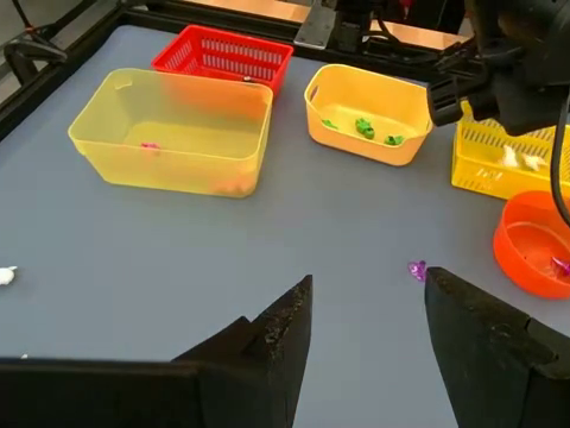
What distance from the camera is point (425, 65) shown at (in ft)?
1.866

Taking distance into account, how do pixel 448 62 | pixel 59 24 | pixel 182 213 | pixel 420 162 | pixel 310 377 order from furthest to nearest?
pixel 59 24 → pixel 448 62 → pixel 420 162 → pixel 182 213 → pixel 310 377

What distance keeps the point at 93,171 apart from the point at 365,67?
0.411m

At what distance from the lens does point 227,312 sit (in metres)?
0.349

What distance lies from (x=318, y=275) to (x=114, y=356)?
18.6 centimetres

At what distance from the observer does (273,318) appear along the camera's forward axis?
7.3 centimetres

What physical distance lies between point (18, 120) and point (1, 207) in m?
0.135

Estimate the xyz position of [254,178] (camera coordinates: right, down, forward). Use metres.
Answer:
(-0.031, -0.037, 0.415)

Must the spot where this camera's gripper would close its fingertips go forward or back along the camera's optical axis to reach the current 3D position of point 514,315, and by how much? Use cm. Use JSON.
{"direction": "back", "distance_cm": 3.8}

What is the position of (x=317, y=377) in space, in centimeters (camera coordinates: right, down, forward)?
(2.7, 13.5, 31.5)

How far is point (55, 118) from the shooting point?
0.501 m

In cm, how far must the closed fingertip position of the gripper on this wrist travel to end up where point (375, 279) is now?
27.6

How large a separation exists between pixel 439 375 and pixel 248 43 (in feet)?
1.535

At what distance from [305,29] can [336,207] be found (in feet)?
1.158

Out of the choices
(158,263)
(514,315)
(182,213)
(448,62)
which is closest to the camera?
(514,315)

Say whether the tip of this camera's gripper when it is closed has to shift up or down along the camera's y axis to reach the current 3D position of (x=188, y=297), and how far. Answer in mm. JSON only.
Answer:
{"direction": "down", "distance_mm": 56}

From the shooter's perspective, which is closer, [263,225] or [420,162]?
[263,225]

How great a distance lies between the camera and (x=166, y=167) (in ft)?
1.315

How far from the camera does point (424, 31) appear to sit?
0.678 metres

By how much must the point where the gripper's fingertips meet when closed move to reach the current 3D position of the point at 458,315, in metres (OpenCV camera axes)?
(0.015, 0.001, -0.030)

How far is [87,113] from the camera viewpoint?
416 millimetres

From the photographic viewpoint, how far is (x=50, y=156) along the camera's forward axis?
0.463 metres

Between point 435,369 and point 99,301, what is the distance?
11.83 inches

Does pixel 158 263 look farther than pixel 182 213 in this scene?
No

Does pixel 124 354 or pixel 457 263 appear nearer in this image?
pixel 124 354

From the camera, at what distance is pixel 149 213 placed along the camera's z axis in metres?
0.415

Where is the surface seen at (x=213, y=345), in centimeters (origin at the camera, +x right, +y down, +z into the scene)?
(-1.1, 2.1, 6.3)
